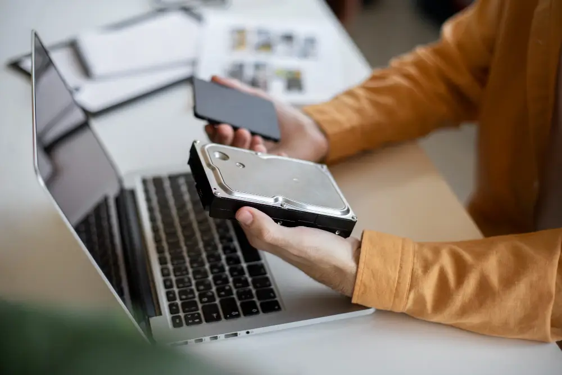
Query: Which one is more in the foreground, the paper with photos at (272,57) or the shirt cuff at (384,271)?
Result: The shirt cuff
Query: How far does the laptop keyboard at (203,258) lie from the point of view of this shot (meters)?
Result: 0.744 m
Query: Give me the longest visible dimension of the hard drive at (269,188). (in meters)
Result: 0.148 m
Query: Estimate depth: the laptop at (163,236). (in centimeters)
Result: 76.4 cm
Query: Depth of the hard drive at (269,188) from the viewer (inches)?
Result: 26.1 in
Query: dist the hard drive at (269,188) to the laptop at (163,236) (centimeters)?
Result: 15.3 cm
